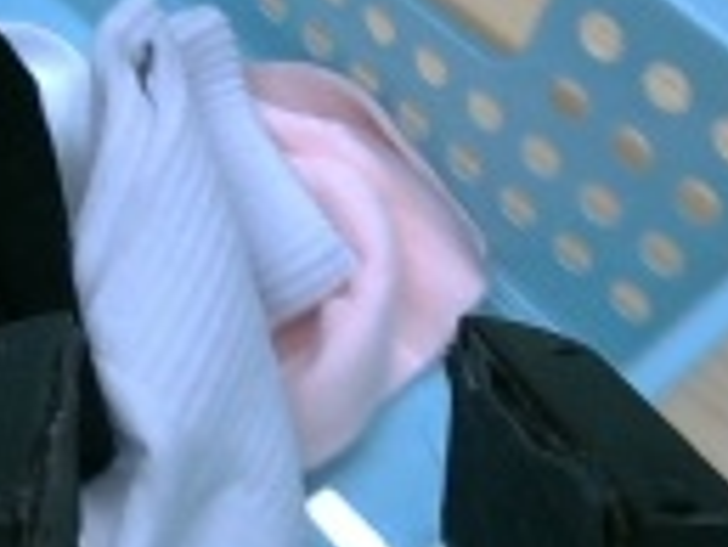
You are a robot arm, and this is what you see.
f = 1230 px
depth reading for the spot at x=98, y=132 = 222 millimetres
the spot at x=121, y=42 / the spot at x=640, y=98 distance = 95 millimetres
the spot at x=194, y=279 range from camera = 209 millimetres
the spot at x=443, y=403 z-depth = 258 millimetres
the spot at x=640, y=98 depth value = 227 millimetres
measured depth of the spot at x=2, y=149 = 215 millimetres
est. distance the spot at x=2, y=149 to the spot at x=443, y=403 = 104 millimetres
